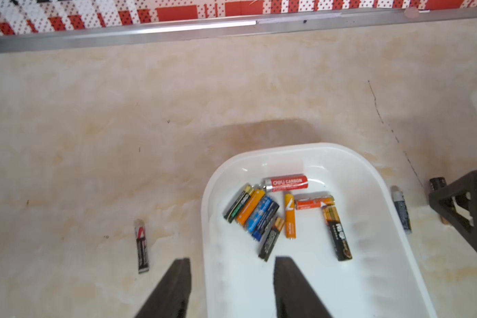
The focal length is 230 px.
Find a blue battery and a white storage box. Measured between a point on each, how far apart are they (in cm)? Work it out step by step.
Blue battery: at (260, 211), depth ≈ 25.0 cm
White storage box: at (372, 292), depth ≈ 22.5 cm
Offset across the image ≈ 12.5 cm
Depth offset = 25.0 − 22.5 = 2.5 cm
Straight-line distance = √(offset across the image² + depth offset²) = √(12.5² + 2.5²) = 12.7 cm
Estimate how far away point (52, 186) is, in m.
0.269
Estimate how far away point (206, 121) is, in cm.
30.7
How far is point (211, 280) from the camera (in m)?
0.176
